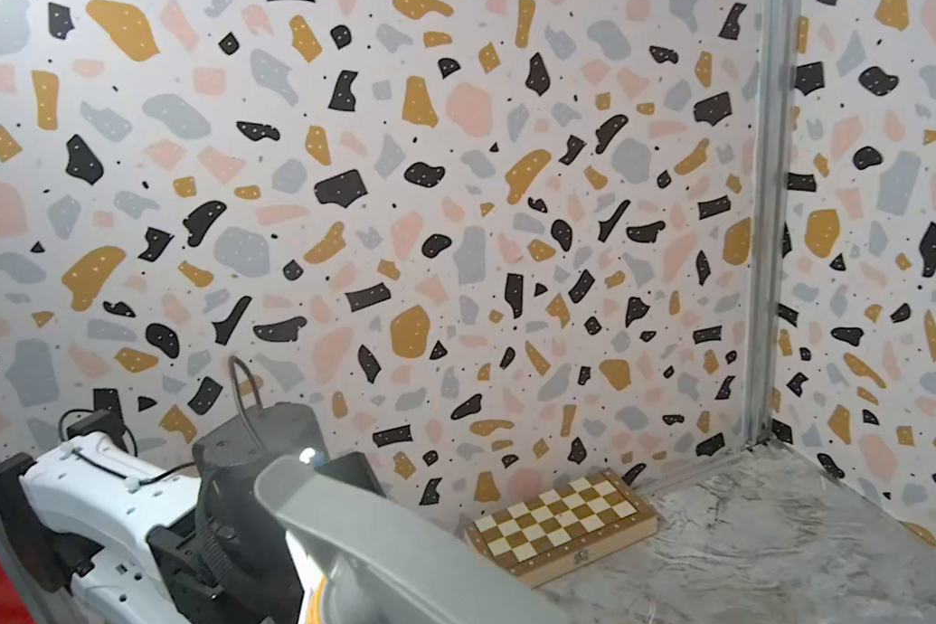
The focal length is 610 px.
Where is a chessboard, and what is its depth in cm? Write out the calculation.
Location: (565, 528)
Opposite edges: (546, 492), (579, 565)
Size in pixels = sqrt((579 - 546)^2 + (565 - 492)^2) = 80 px
Actual size ≈ 11.5 cm
Depth = focal length * actual size / size in pixels = 610 * 11.5 / 80 = 87.7 cm
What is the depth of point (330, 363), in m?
0.76
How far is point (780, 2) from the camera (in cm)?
76.3
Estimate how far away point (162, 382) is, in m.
0.70
